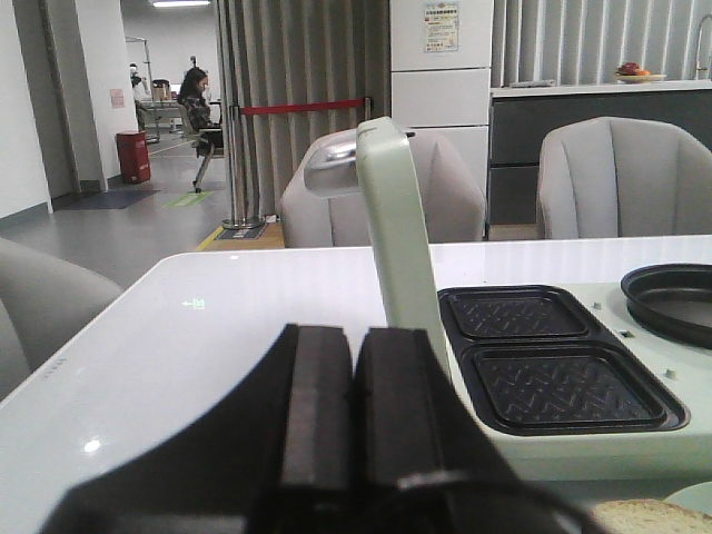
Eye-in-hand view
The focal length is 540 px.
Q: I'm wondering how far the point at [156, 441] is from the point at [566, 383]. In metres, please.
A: Roughly 0.329 metres.
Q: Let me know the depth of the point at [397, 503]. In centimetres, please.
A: Roughly 6.9 centimetres.
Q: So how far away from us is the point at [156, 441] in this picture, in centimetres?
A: Roughly 45.2 centimetres.
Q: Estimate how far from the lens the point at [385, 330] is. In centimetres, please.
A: Roughly 11.0 centimetres.
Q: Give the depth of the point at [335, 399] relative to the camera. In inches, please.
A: Roughly 3.5 inches.
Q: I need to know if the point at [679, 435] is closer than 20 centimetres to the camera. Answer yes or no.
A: No.
